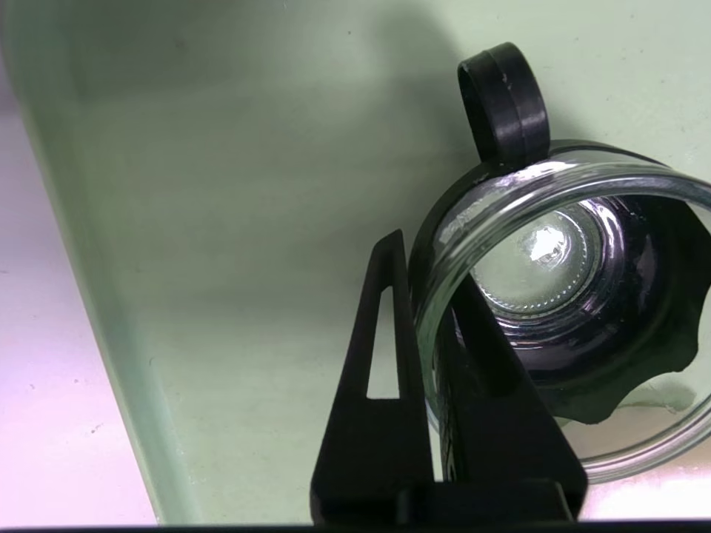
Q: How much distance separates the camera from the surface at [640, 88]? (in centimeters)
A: Maybe 12.8 cm.
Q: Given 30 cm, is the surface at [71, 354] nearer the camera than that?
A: yes
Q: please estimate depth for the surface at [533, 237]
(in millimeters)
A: It's 153 mm away.
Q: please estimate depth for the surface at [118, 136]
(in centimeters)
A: Roughly 13.7 cm from the viewpoint.
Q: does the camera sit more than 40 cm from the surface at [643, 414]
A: no
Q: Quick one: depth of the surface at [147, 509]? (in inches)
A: That's 7.2 in.
